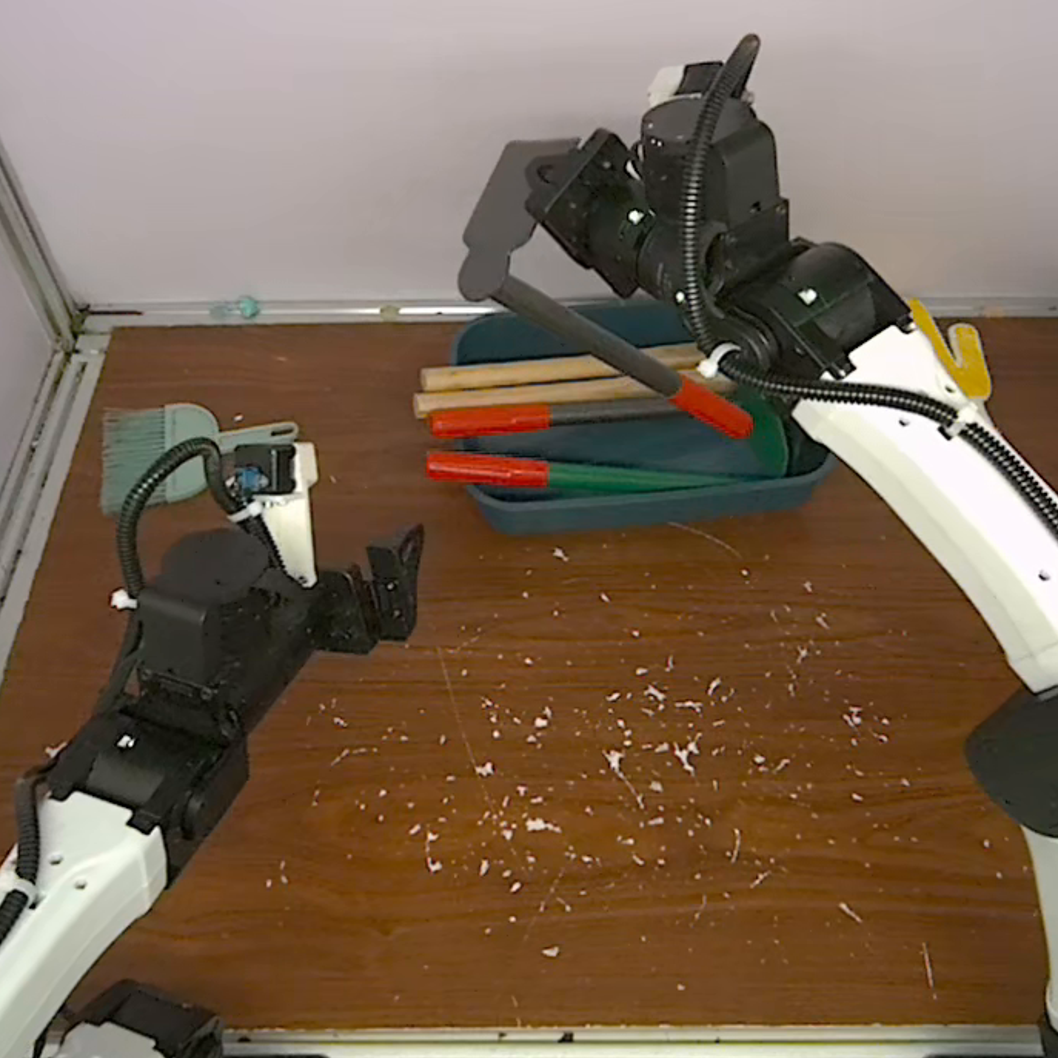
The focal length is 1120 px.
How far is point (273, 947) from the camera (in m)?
0.83
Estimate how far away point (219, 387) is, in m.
1.16
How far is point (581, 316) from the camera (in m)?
0.83
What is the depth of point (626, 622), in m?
0.99
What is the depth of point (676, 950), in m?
0.82
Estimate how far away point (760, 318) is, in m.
0.56
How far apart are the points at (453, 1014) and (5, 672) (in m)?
0.49
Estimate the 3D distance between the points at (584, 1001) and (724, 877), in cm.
13.9
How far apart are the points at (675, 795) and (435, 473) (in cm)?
33.6
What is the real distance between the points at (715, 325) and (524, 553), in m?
0.52
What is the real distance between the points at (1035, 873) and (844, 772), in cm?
29.8
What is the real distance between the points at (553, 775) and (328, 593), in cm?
30.1
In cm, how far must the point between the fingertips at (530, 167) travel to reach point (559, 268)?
8.5
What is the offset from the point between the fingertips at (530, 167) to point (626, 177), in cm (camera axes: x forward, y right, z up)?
-8.6, 5.7, -2.5
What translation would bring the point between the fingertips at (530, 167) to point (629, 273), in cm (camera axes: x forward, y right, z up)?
-10.9, 5.7, -8.6
